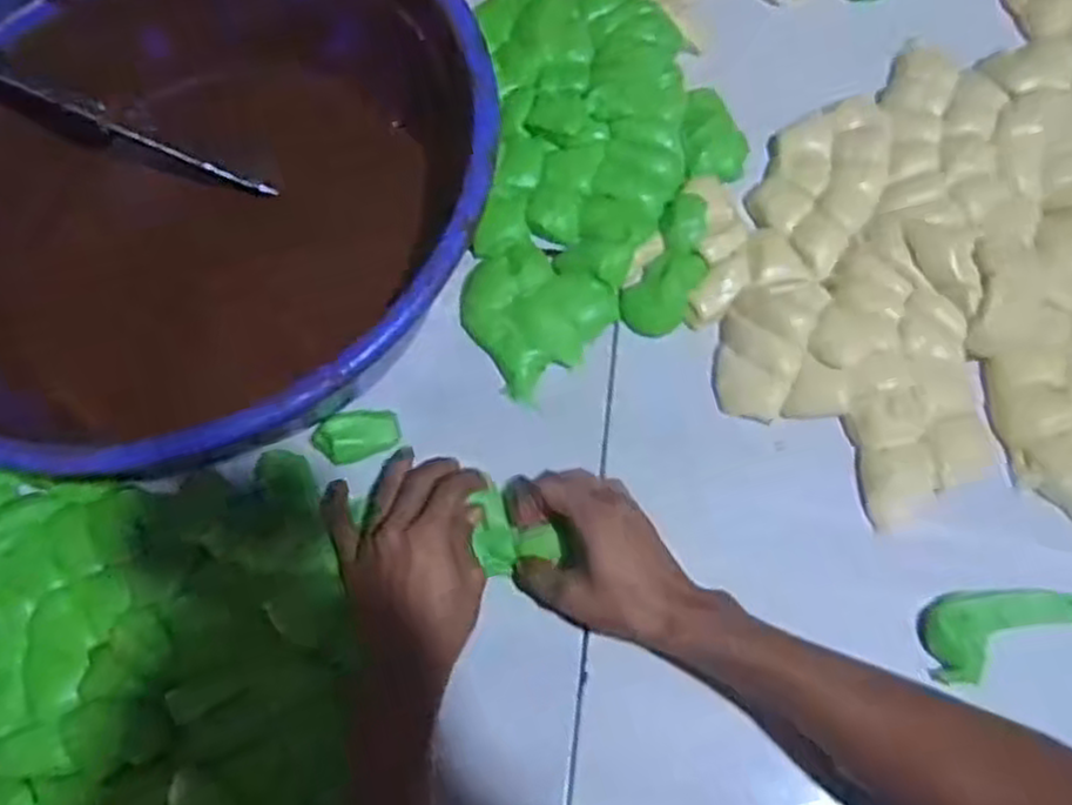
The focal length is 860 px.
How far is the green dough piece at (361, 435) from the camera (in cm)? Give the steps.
Edges: (312, 447), (399, 425)
Actual size ≈ 6.2 cm
Size in the image = √((399 - 312)² + (447 - 425)²) = 90 px
Distance = focal length × actual size / size in the image = 860 × 6.2 / 90 = 59.2 cm
